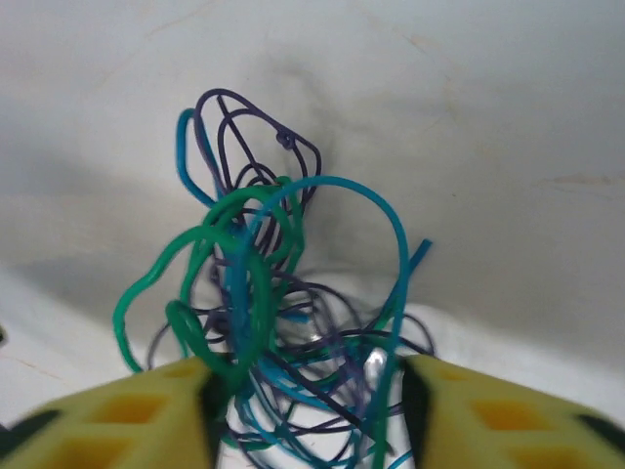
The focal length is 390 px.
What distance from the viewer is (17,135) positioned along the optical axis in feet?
0.699

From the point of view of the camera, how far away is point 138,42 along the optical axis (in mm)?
172

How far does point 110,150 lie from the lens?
18.5 cm

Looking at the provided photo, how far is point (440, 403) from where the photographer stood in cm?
6.9

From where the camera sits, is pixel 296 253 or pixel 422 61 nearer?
pixel 422 61

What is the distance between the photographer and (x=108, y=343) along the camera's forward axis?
199mm

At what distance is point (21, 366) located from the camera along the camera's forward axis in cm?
23.3

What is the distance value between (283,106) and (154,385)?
10.8 cm

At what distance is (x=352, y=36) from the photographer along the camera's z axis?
133 mm

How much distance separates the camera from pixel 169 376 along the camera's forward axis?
77mm

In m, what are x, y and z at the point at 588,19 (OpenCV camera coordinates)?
(0.077, -0.060, 0.106)

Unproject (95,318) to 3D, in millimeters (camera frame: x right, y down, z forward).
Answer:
(-114, 44, 202)

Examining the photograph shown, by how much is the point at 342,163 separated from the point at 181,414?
0.099 meters

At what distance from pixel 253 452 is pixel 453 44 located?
0.177m

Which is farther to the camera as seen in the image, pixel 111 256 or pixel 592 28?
pixel 111 256

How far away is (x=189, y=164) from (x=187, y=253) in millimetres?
39

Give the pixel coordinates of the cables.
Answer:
(263,293)

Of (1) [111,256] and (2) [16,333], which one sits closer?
(1) [111,256]
